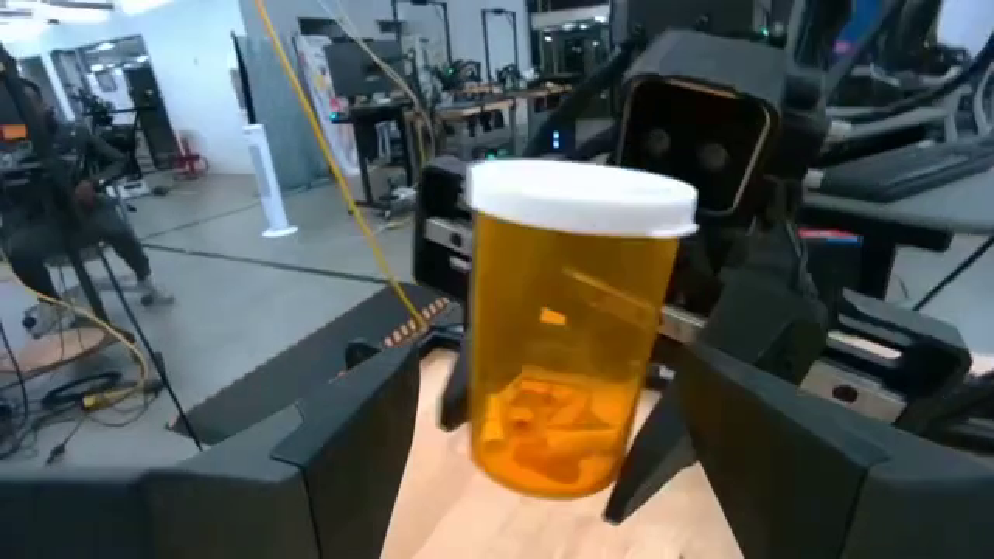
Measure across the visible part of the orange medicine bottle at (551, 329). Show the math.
Actual size ≈ 3.8 cm
Opposite edges: (469, 329), (656, 329)
Apparent size = 656 - 469 = 187 px
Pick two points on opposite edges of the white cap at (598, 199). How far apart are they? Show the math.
Actual size ≈ 4.4 cm
Opposite edges: (470, 188), (694, 208)
Apparent size = √((694 - 470)² + (208 - 188)²) = 225 px
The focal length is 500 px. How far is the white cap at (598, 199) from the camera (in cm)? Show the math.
Distance = focal length · actual size / apparent size = 500 · 4.4 / 225 = 9.8 cm
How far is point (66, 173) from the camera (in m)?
2.202
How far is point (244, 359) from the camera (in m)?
2.399
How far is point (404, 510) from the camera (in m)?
0.410
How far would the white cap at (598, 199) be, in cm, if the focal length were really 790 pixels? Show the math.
Distance = focal length · actual size / apparent size = 790 · 4.4 / 225 = 15.4 cm
